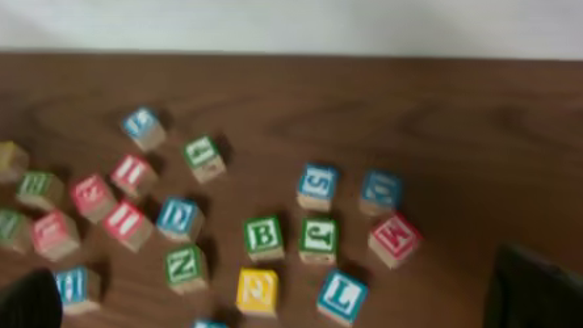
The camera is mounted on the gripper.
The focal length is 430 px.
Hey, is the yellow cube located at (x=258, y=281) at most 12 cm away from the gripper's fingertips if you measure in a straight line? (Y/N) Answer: N.
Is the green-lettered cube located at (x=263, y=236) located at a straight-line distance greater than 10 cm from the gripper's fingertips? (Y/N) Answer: Y.
